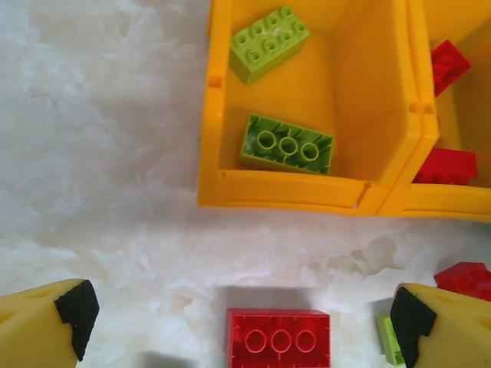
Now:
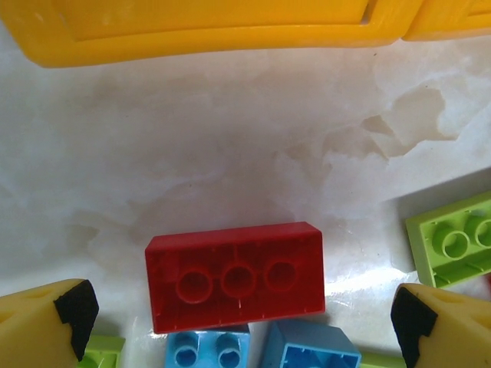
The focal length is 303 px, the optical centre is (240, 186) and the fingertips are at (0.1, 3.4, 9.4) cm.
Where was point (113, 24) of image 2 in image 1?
[241, 195]
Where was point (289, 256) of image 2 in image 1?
[311, 328]
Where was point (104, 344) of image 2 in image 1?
out of view
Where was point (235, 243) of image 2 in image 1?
[281, 316]
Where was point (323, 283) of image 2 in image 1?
[329, 349]
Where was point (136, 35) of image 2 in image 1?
[251, 201]
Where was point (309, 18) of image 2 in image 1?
[329, 204]
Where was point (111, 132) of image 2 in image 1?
[211, 241]
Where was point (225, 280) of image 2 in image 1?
[273, 340]
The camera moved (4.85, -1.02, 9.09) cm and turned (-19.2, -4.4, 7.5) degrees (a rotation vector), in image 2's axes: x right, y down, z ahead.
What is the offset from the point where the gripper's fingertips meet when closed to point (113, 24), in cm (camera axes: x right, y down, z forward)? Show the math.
Match in image 1: (241, 195)
Lens distortion: small
With the camera's turn undone = (241, 195) rotated by (19.2, 4.4, -7.5) degrees = (259, 89)
Disparity in x = 259 - 113 = 146 px
Pixels from centre = 259 - 240 = 19 px
Depth = (focal length * move right - pixels from centre * move ahead) / disparity = (303 * 4.85 - 19 * 9.09) / 146 = (1469.55 - 172.71) / 146 = 1296.84 / 146 = 8.9 cm
Right of the camera = (x - centre x) * depth / focal length = (113 - 240) * 8.9 / 303 = -3.7 cm
Down from the camera = (y - centre y) * depth / focal length = (24 - 186) * 8.9 / 303 = -4.8 cm
From the fingertips = (right, down, depth) - fingertips = (-3.7, -4.8, 8.9) - (0.1, 3.4, 9.4) = (-3.8, -8.2, -0.5) cm
If I closed now, would that point be between the fingertips? no
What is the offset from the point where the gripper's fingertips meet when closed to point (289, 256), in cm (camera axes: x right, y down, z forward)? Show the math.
Match in image 1: (311, 328)
Lens distortion: small
With the camera's turn undone = (311, 328) rotated by (19.2, 4.4, -7.5) degrees = (339, 208)
Disparity in x = 339 - 289 = 50 px
Pixels from centre = 339 - 240 = 99 px
Depth = (focal length * move right - pixels from centre * move ahead) / disparity = (303 * 4.85 - 99 * 9.09) / 50 = (1469.55 - 899.91) / 50 = 569.64 / 50 = 11.4 cm
Right of the camera = (x - centre x) * depth / focal length = (289 - 240) * 11.4 / 303 = 1.8 cm
Down from the camera = (y - centre y) * depth / focal length = (256 - 186) * 11.4 / 303 = 2.6 cm
From the fingertips = (right, down, depth) - fingertips = (1.8, 2.6, 11.4) - (0.1, 3.4, 9.4) = (1.7, -0.8, 2.0) cm
If I closed now, would that point be between the fingertips? no
